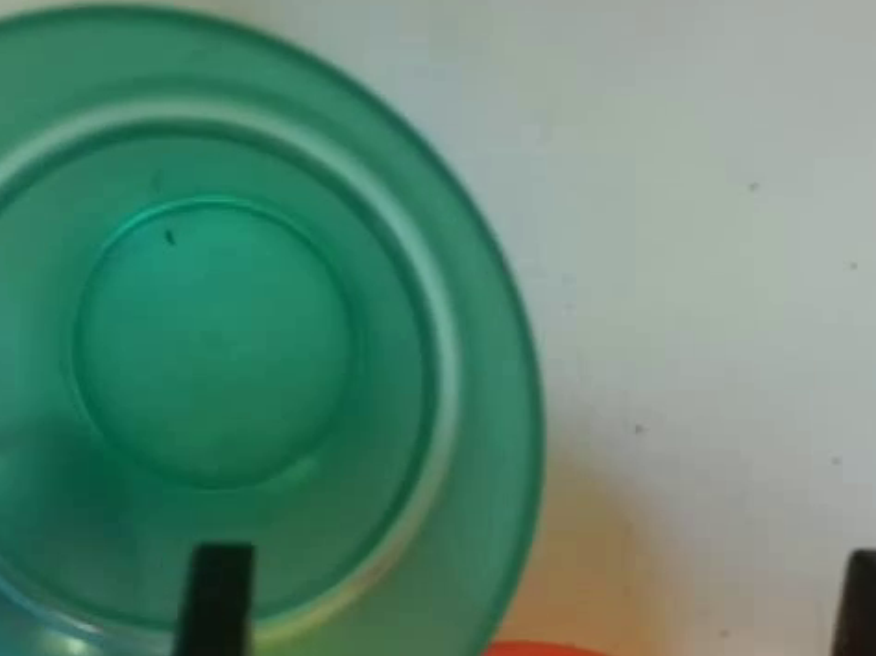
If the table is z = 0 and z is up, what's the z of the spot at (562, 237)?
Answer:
roughly 0.000 metres
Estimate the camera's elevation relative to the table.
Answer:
roughly 0.275 metres
